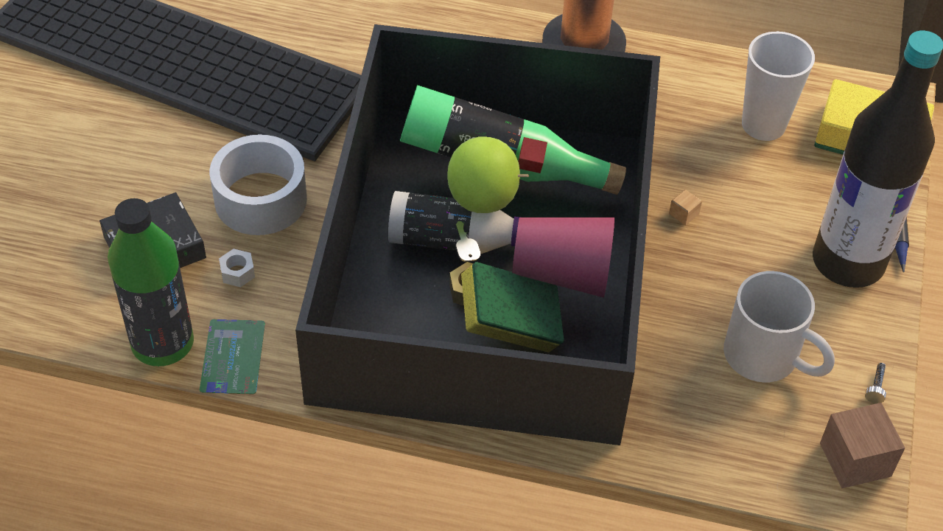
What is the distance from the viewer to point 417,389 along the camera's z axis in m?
1.371

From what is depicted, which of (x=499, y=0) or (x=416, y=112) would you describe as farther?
(x=499, y=0)

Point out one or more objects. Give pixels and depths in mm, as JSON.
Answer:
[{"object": "sponge", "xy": [511, 307], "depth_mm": 1422}, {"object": "cup", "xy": [565, 251], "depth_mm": 1416}]

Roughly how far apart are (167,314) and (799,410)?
0.602m

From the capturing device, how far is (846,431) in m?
1.355

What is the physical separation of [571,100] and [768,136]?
0.222 meters

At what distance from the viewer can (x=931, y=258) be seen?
2.544 m

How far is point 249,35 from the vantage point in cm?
171.0

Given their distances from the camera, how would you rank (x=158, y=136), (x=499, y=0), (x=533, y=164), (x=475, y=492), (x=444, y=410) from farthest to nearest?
(x=499, y=0) → (x=475, y=492) → (x=158, y=136) → (x=533, y=164) → (x=444, y=410)

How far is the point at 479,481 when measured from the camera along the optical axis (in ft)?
7.386

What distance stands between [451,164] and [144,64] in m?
0.421

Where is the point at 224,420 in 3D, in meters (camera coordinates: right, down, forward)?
(-0.380, 0.237, 2.308)

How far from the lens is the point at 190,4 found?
5.775 ft

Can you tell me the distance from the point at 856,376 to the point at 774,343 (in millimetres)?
113

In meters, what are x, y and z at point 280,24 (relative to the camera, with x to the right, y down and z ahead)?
(-0.222, -0.279, 1.743)

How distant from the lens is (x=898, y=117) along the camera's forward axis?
1.357 metres

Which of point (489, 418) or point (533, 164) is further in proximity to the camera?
point (533, 164)

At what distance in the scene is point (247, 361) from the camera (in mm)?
1446
